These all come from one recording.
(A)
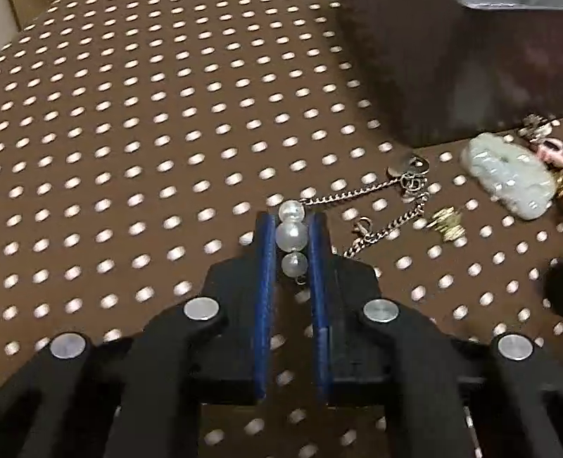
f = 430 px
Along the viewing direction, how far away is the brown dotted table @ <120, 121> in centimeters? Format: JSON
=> {"value_cm": 16.1}
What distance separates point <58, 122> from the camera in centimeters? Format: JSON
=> {"value_cm": 15.7}
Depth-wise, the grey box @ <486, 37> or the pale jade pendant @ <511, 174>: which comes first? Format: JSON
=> {"value": "grey box"}
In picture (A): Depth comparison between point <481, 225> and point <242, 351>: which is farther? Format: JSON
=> {"value": "point <481, 225>"}
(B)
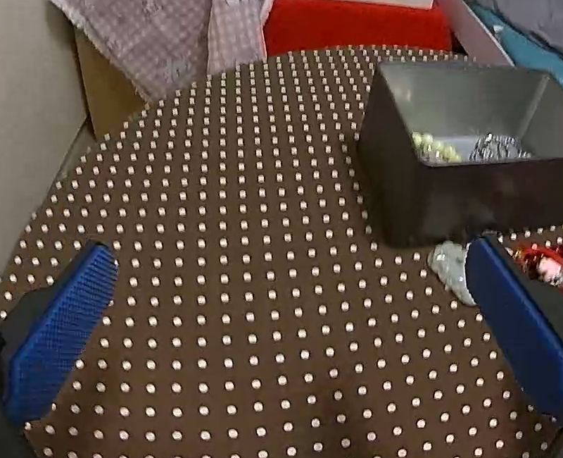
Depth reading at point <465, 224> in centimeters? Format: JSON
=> {"value_cm": 23.8}
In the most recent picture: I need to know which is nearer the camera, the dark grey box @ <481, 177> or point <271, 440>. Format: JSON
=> {"value": "point <271, 440>"}
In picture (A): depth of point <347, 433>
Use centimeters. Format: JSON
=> {"value_cm": 11.5}
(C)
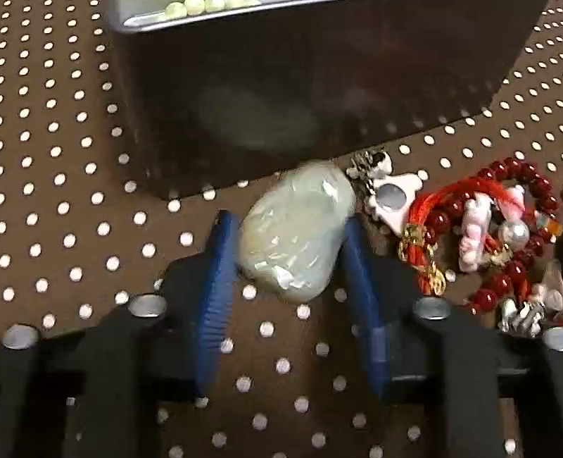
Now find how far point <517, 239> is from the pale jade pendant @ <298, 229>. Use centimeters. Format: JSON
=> {"value_cm": 7.4}
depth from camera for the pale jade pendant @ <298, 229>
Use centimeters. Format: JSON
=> {"value_cm": 12.4}
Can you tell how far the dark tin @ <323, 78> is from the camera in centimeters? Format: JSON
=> {"value_cm": 10.7}
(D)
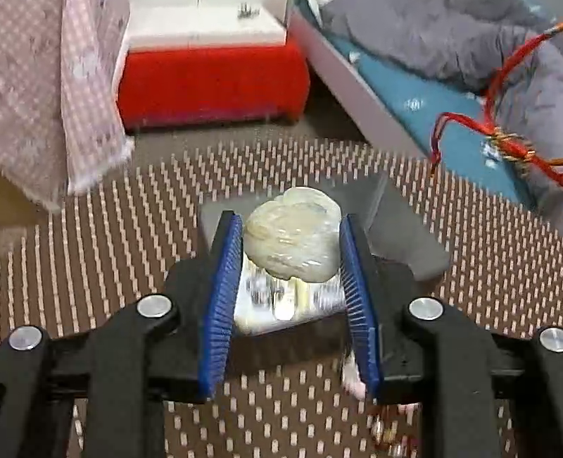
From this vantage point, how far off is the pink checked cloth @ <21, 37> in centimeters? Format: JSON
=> {"value_cm": 74.3}
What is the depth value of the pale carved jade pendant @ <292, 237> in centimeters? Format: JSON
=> {"value_cm": 12.6}
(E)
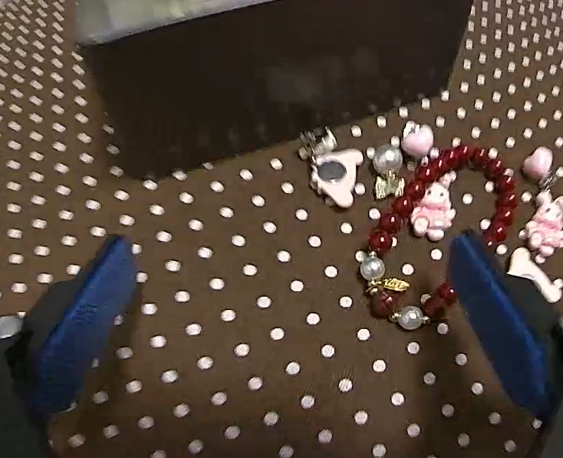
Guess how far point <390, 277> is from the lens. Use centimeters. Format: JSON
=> {"value_cm": 14.2}
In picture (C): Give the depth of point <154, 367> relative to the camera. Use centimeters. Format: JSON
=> {"value_cm": 7.4}
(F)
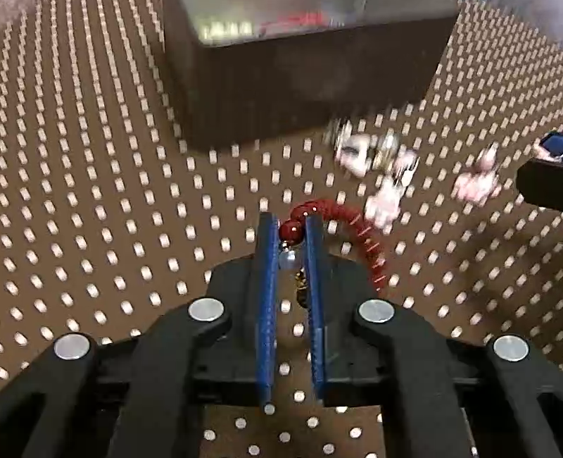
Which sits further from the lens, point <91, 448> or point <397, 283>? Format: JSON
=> {"value": "point <397, 283>"}
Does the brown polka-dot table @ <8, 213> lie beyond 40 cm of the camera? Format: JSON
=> {"value": false}
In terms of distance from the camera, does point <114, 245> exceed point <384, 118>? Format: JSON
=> {"value": false}
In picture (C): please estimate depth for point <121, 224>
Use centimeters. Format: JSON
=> {"value_cm": 13.0}
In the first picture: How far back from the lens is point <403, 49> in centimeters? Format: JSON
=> {"value_cm": 14.5}
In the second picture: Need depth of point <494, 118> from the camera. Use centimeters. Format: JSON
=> {"value_cm": 29.4}
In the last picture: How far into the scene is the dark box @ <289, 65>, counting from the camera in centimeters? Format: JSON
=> {"value_cm": 17.9}
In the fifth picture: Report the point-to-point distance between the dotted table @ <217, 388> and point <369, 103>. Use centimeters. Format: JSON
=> {"value_cm": 11.8}
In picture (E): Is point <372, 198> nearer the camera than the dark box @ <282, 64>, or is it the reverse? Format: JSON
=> {"value": "dark box @ <282, 64>"}
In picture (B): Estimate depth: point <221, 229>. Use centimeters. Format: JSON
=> {"value_cm": 24.5}
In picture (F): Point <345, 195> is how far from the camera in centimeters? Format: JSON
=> {"value_cm": 20.7}
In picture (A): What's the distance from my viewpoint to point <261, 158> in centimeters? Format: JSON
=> {"value_cm": 15.8}
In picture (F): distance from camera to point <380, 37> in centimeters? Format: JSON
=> {"value_cm": 18.5}
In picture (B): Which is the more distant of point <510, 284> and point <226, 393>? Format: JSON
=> {"value": "point <226, 393>"}
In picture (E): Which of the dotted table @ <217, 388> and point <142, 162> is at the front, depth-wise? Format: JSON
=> {"value": "dotted table @ <217, 388>"}
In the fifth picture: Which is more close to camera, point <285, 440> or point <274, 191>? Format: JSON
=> {"value": "point <285, 440>"}
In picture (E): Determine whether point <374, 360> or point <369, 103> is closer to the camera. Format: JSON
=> {"value": "point <374, 360>"}
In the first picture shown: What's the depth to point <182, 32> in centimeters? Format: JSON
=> {"value_cm": 18.8}
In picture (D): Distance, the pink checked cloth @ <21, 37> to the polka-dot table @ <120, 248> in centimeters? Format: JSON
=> {"value_cm": 72.6}
